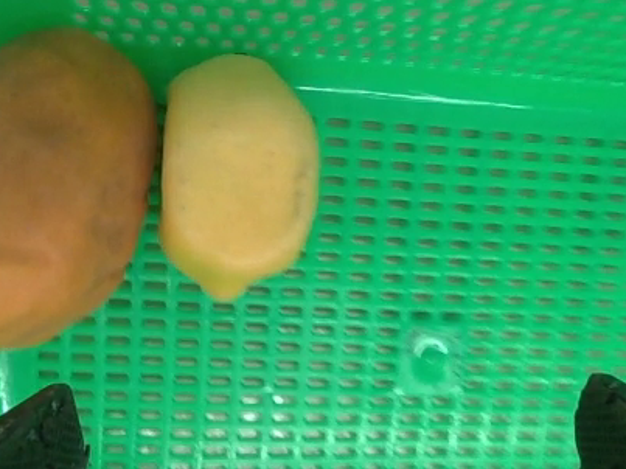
Operator: Estimate, in the real 3D scene, the distance from the yellow lemon at (239, 176) to point (101, 230). A rough figure will do. If it isn't there, say "unknown".
Robot: 0.04 meters
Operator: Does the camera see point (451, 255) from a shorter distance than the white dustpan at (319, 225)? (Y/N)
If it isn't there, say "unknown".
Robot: unknown
Operator: please estimate depth for the orange fruit at (22, 187)
A rough figure will do. If it isn't there, say "unknown".
Robot: 0.14 meters
